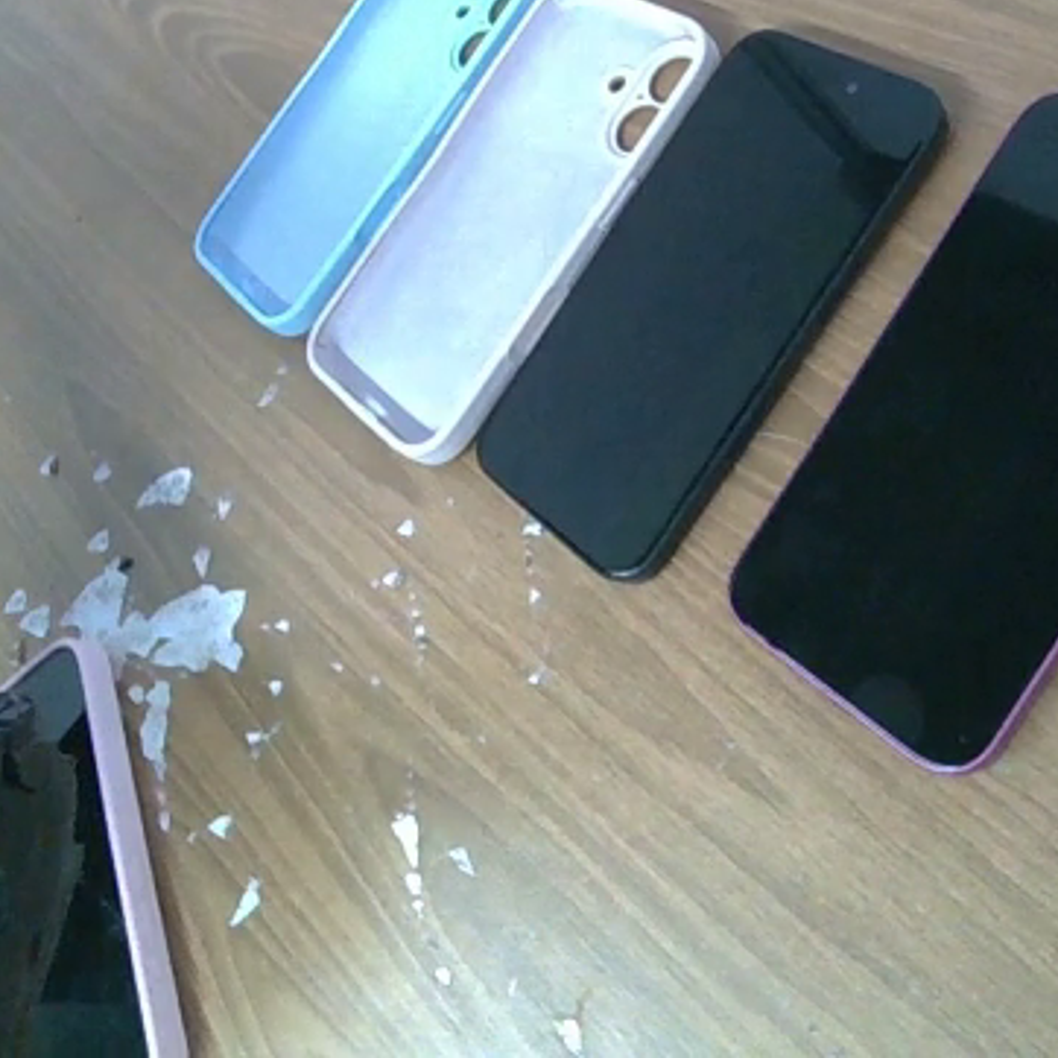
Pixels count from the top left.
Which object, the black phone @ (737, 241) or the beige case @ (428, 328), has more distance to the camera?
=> The beige case.
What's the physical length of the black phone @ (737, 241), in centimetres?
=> Approx. 14.6 centimetres.
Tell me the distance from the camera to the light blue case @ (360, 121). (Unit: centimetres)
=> Approx. 40.3 centimetres.
